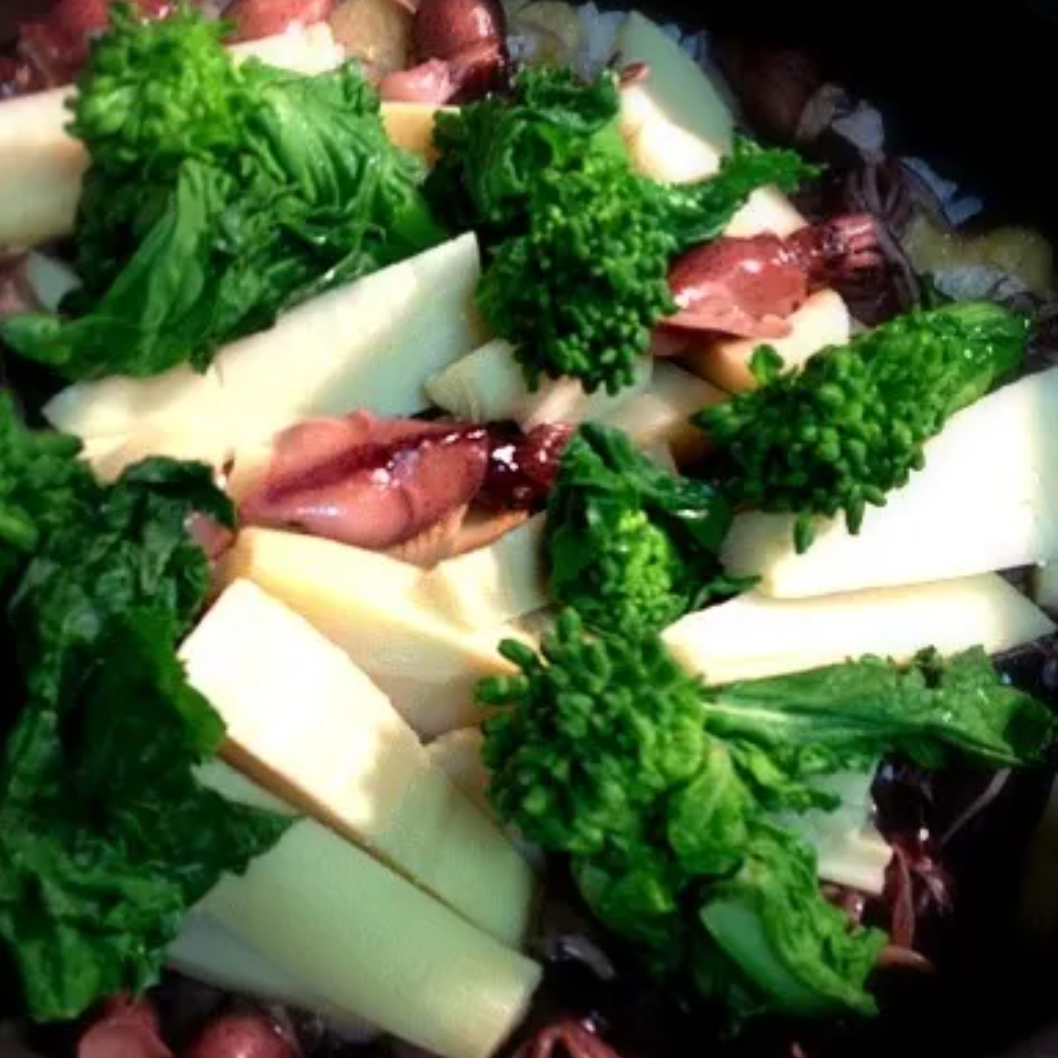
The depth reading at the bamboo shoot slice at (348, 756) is 367 mm.
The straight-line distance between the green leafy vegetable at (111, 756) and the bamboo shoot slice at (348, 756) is 33 mm.
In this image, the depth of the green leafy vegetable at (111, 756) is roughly 356 mm.
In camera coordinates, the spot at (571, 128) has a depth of 411 mm.
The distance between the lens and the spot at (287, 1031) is 368 mm.
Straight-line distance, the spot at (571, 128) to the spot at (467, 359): 39 mm.
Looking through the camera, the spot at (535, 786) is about 355 mm away.
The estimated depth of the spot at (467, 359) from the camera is 407 mm.
